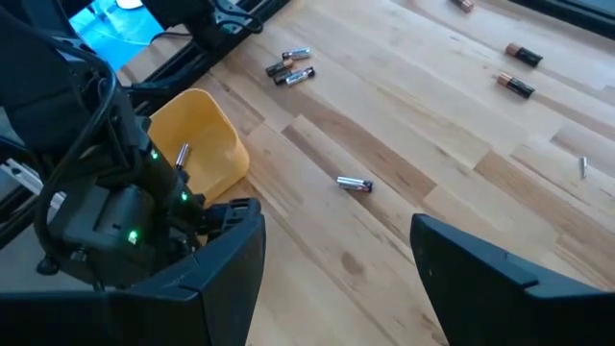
which is deeper the spot at pixel (x=571, y=225) or the spot at pixel (x=333, y=28) Answer: spot at pixel (x=333, y=28)
The spot at pixel (x=21, y=175) vs the spot at pixel (x=443, y=233): is the first one nearer the camera? Answer: no
Identify the one closer to the camera: the spot at pixel (x=492, y=118) or the spot at pixel (x=289, y=123). Answer: spot at pixel (x=492, y=118)
From where this photo was taken, how far away is the spot at pixel (x=564, y=153), in m? Answer: 0.383
